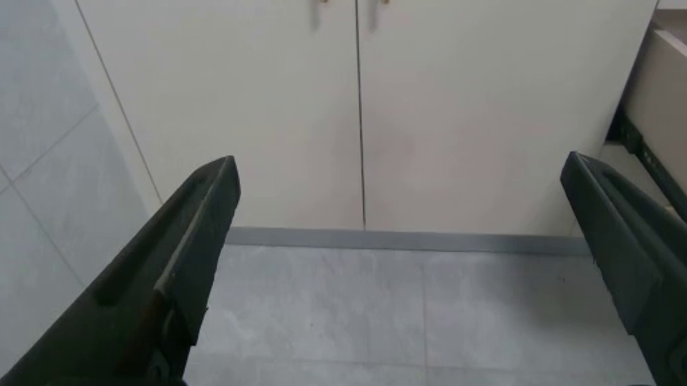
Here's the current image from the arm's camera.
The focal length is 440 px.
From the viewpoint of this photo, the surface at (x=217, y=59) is 70.2 centimeters away.
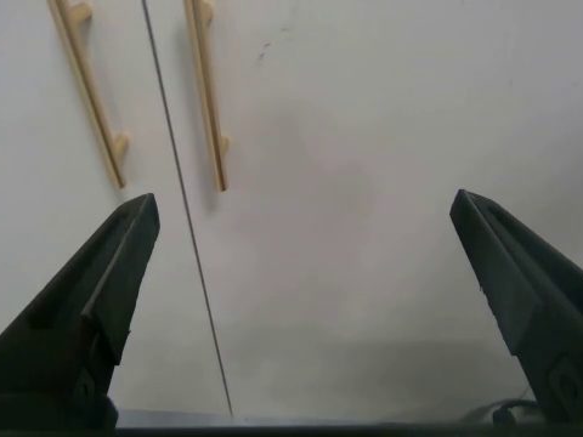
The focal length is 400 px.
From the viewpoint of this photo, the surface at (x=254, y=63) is 25.7 centimeters away.
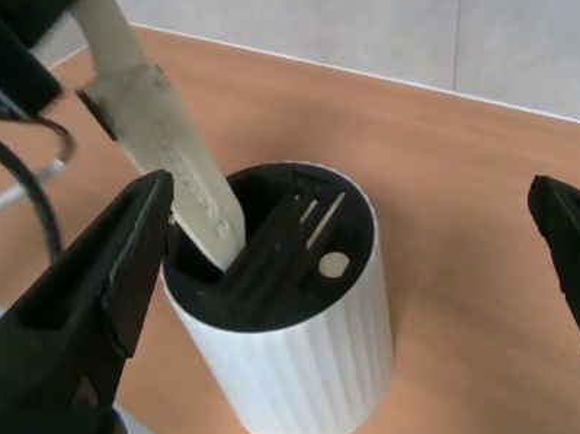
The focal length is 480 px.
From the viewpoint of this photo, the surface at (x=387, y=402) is 43.6 centimeters away.
